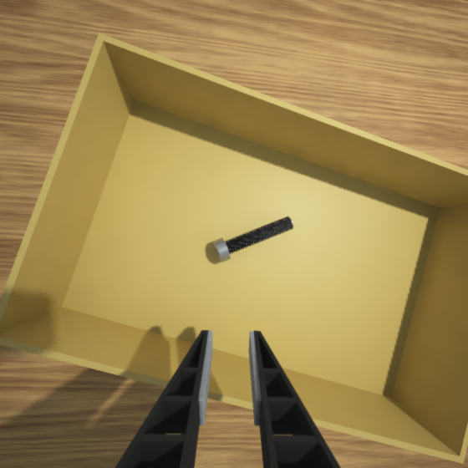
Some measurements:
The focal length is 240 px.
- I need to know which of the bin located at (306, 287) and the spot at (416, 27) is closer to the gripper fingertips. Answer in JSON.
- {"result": "bin located at (306, 287)"}
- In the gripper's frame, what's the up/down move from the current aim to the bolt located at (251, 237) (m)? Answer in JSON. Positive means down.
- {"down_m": -0.033}
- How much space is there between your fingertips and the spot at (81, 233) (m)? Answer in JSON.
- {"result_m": 0.139}
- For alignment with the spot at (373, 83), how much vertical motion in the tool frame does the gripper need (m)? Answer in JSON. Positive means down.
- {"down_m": -0.160}
